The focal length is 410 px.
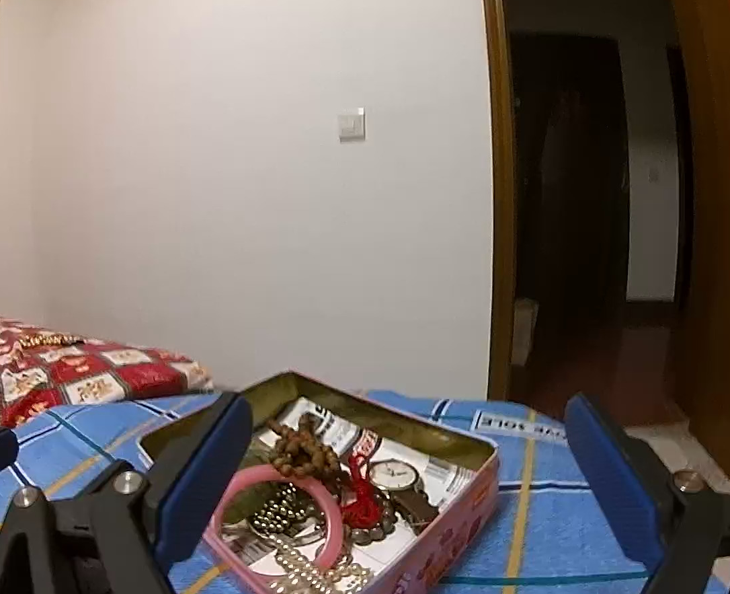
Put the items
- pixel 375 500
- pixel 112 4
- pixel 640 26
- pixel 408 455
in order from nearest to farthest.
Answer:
pixel 375 500
pixel 408 455
pixel 112 4
pixel 640 26

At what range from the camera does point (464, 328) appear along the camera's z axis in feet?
4.163

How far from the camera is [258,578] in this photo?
141 millimetres

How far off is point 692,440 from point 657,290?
5.906 feet

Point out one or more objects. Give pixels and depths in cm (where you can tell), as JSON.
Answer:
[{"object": "red cord", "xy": [360, 502]}, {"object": "gold chain", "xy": [46, 340]}, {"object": "open pink tin", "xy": [417, 556], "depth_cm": 15.3}, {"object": "pink bangle", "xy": [271, 474]}, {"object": "watch", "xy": [392, 473], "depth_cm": 24.7}, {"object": "blue checked towel", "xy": [551, 563], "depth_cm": 16.4}]

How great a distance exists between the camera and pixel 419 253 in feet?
4.094

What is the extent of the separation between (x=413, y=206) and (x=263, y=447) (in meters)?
1.022

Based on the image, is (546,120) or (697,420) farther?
(546,120)

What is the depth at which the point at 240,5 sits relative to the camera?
1.189 m

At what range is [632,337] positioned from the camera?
217.0cm

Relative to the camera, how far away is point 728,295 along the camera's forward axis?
90.7 centimetres

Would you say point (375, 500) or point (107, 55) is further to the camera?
point (107, 55)

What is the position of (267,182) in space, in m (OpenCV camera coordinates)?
(-0.329, -0.377, 1.314)

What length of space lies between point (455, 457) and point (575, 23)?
120.85 inches

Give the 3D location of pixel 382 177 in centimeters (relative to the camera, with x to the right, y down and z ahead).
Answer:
(5.1, -36.4, 122.1)

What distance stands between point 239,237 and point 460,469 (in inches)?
50.47

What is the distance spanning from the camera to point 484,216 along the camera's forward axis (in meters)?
1.173

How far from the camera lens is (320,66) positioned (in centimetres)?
118.3
